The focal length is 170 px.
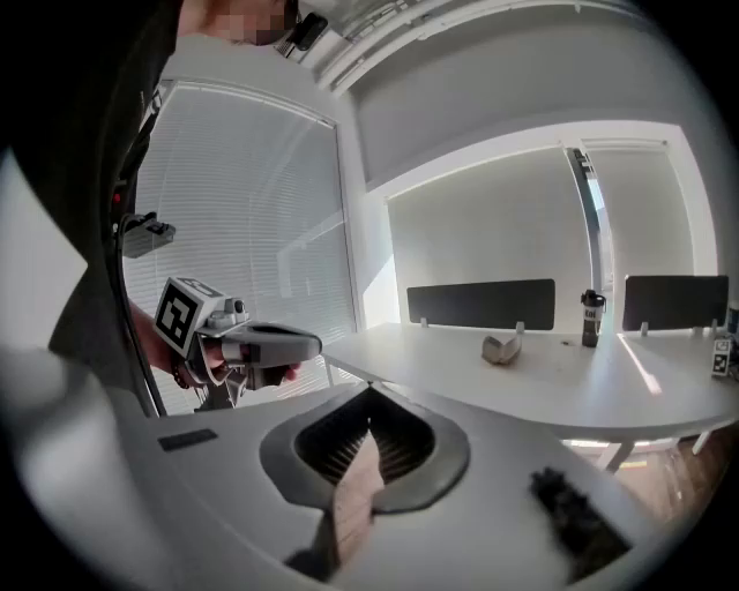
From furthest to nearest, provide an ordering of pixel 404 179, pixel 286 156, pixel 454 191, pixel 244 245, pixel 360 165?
pixel 360 165 → pixel 404 179 → pixel 454 191 → pixel 286 156 → pixel 244 245

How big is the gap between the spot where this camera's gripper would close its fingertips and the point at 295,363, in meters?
0.106

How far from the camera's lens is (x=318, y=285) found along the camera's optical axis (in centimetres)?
95.2

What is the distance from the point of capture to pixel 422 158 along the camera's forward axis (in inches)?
35.15

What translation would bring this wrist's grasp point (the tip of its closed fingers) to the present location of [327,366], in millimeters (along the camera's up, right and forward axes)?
(-314, -217, 731)

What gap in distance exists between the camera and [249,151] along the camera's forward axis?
668 millimetres

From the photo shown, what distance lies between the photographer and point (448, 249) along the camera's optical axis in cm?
103.2

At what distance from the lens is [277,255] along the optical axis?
80.5 centimetres

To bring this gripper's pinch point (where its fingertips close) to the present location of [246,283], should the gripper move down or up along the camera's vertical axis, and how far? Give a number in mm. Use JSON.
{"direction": "up", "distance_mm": 105}

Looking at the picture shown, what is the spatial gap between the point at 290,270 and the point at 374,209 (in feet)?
2.653

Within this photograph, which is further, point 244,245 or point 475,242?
point 475,242

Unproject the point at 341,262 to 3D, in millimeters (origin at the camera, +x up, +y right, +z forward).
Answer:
(198, -185, 1055)

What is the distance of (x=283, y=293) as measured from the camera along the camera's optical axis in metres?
0.822

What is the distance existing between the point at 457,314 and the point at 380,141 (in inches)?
54.60

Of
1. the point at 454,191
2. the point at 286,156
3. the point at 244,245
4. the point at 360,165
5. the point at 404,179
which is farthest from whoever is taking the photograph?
the point at 360,165

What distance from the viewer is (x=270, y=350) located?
158 mm

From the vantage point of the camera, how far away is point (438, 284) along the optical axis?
111.3 cm

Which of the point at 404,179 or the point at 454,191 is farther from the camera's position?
the point at 404,179

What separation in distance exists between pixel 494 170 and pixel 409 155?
555 mm

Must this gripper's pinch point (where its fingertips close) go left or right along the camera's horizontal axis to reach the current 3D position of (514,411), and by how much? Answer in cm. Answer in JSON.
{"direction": "right", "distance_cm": 33.2}

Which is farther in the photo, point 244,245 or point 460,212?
point 460,212

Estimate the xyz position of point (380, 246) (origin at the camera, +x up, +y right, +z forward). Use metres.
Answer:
(0.365, 0.070, 1.290)

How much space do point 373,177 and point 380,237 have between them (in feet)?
1.585

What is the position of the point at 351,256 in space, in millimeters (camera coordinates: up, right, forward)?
(243, -126, 1097)

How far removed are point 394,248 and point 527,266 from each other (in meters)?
0.892

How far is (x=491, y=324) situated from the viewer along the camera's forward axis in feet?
2.489

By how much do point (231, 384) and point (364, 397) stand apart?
0.559ft
